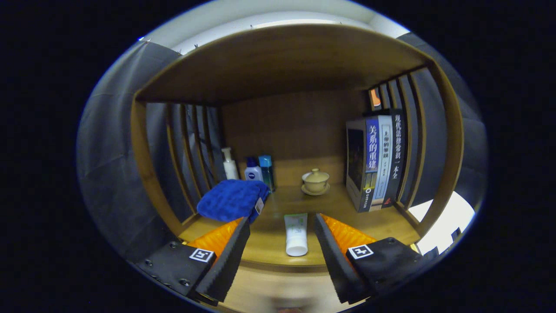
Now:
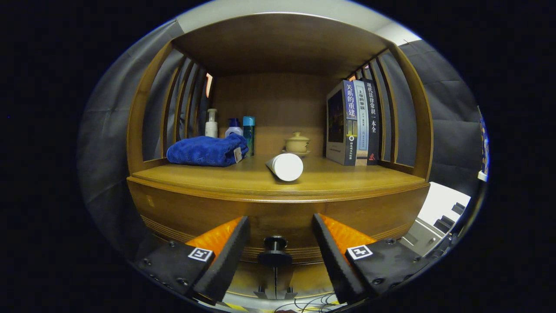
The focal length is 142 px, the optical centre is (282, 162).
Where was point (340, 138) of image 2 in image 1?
[358, 185]
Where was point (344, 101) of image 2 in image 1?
[365, 148]
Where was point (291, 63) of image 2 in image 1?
[299, 84]
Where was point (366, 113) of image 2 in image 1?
[389, 160]
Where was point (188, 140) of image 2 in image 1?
[212, 193]
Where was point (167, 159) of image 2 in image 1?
[200, 215]
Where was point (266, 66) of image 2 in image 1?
[270, 90]
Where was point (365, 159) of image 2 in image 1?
[379, 205]
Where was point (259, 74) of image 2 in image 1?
[266, 98]
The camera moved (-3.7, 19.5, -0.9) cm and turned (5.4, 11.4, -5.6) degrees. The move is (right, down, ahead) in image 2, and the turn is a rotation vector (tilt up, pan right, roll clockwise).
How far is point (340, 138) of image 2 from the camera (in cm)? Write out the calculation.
In image 1: (358, 185)
Lens distortion: too large to triangulate
Estimated depth ≈ 37.0 cm
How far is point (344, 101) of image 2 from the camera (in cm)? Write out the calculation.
In image 1: (365, 148)
Lens distortion: too large to triangulate
Estimated depth ≈ 32.2 cm
